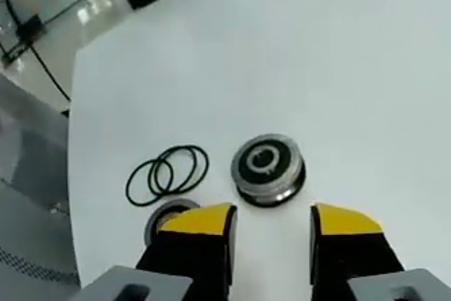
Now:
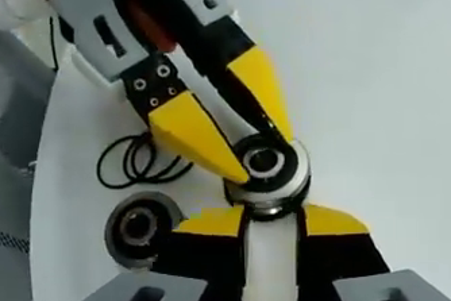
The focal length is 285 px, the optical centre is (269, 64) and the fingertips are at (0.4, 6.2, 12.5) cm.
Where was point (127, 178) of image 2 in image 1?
[153, 195]
